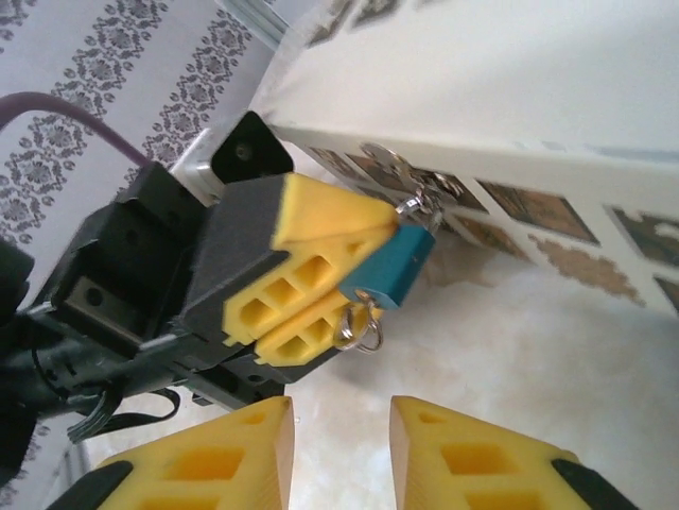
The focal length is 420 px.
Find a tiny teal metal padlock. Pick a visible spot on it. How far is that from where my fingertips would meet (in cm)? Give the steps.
Where the fingertips would meet: at (342, 417), depth ≈ 9.3 cm
Tiny teal metal padlock: at (394, 270), depth ≈ 11.9 cm
Ahead = object depth - fingertip depth = 11.9 - 9.3 = 2.6 cm
Right of the fingertips ≈ 1.5 cm
Down from the fingertips ≈ -3.2 cm
Straight-line distance = √(ahead² + right² + down²) = √(2.6² + 1.5² + (-3.2)²) = 4.4 cm
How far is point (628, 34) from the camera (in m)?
0.072
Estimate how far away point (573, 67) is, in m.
0.077
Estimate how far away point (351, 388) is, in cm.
21.6
